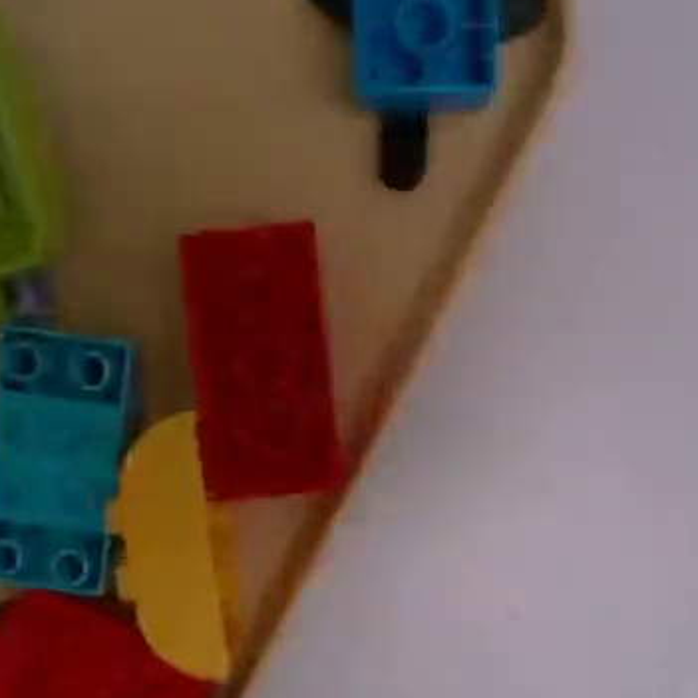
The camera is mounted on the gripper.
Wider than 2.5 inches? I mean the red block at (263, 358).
no

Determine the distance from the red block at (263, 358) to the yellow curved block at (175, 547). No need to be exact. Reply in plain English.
The yellow curved block at (175, 547) lies at a distance from the red block at (263, 358) of about 2 inches.

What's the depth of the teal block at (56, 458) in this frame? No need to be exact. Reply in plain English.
The teal block at (56, 458) is at a depth of 7 inches.

